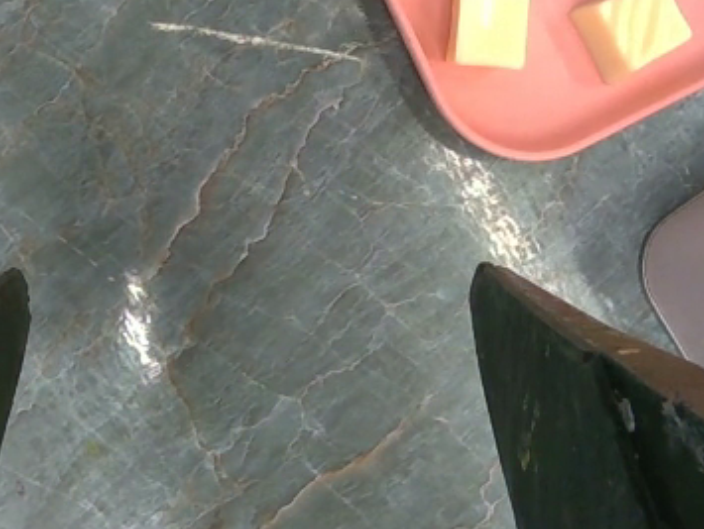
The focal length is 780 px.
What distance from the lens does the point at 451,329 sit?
257 mm

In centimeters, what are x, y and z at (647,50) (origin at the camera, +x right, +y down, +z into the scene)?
(8.8, -6.5, 24.0)

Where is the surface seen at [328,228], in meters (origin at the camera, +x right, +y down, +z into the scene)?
(-0.008, -0.011, 0.246)

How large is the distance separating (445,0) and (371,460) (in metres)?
0.147

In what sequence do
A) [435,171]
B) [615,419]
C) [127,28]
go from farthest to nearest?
[435,171]
[127,28]
[615,419]

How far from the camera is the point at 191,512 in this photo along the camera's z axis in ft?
0.816

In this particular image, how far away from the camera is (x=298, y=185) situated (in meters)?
0.243

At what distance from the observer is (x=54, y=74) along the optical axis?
0.225 meters

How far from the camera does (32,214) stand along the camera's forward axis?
0.229m

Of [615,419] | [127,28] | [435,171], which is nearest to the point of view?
[615,419]

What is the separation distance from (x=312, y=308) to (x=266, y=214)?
0.033 metres

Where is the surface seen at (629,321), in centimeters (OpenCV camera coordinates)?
(8.9, 1.8, 26.8)

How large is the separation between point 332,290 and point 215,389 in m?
0.048

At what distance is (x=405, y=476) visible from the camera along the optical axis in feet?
0.853

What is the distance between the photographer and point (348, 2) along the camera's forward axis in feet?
0.785

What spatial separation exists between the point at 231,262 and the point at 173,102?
5.3cm

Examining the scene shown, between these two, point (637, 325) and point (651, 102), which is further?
point (637, 325)

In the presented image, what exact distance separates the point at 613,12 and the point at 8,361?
0.196 m

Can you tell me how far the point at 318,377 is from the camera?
251 millimetres

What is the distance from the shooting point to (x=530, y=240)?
0.849 feet

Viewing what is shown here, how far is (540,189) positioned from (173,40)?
126 mm

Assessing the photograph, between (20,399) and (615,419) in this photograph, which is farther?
(20,399)
